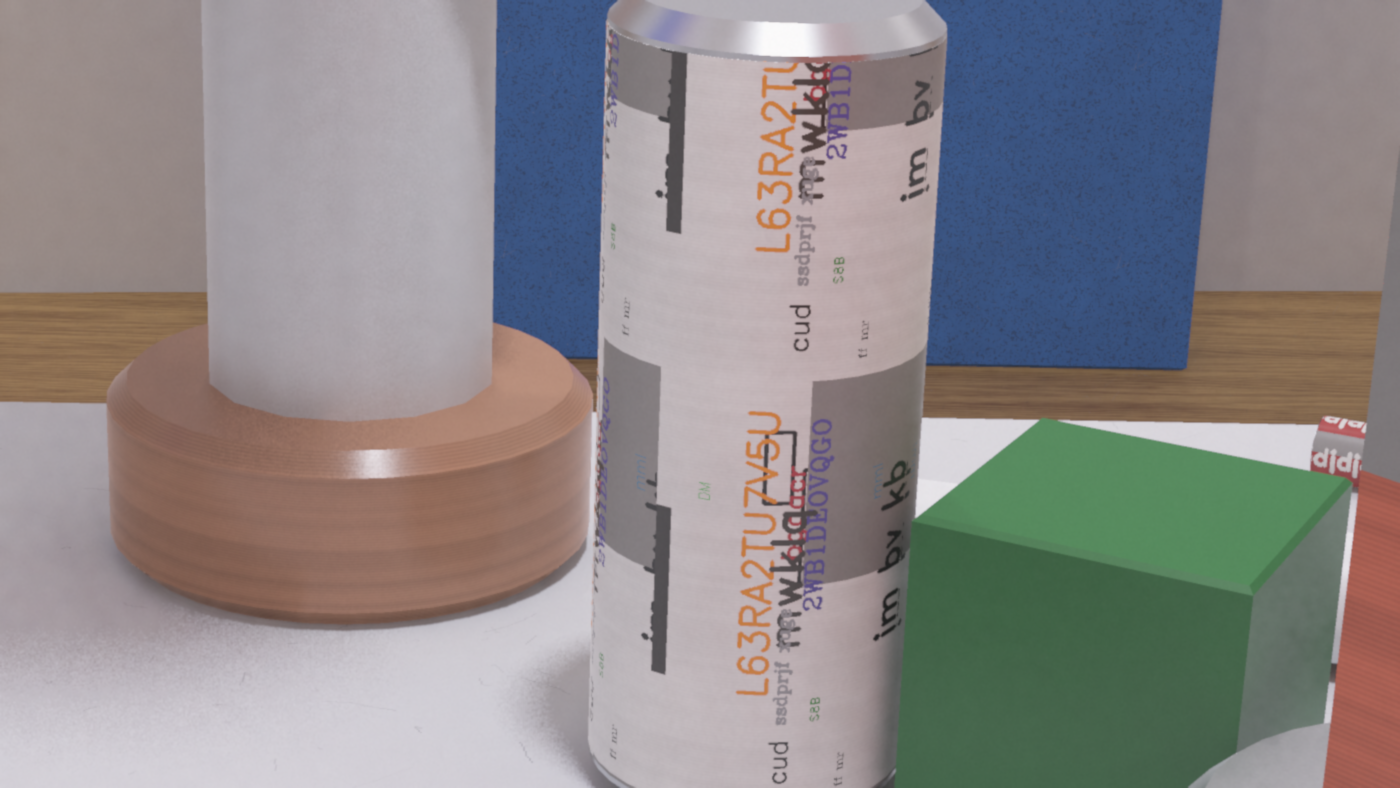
1. I'd like to know which is nearer the camera: the spot at 958,537 or the spot at 285,16. Use a full sentence.
Between the spot at 958,537 and the spot at 285,16, the one closer to the camera is the spot at 958,537.
2. Give me the depth of the spot at 461,461. Use a full sentence.
The range from the camera to the spot at 461,461 is 53.4 cm.
3. From the camera, how far is the spot at 773,432? Use a full sentence.
The spot at 773,432 appears at a camera distance of 44.1 cm.
4. the depth at the cube seen at 1115,613? Use a full sentence.
The cube seen at 1115,613 appears at a camera distance of 44.0 cm.
5. Measure how far the cube seen at 1115,613 and the spot at 285,16 are from each other. Use a full sentence.
Taking depth into account, the cube seen at 1115,613 and the spot at 285,16 are 19.0 cm apart.
6. What's the camera depth reading for the spot at 443,71? Use a full sentence.
The distance between the lens and the spot at 443,71 is 53.0 cm.
7. Which is farther from the spot the photo was taken from, the spot at 759,255 or the spot at 1019,301? Use a full sentence.
Between the spot at 759,255 and the spot at 1019,301, the one lying at greater depth is the spot at 1019,301.
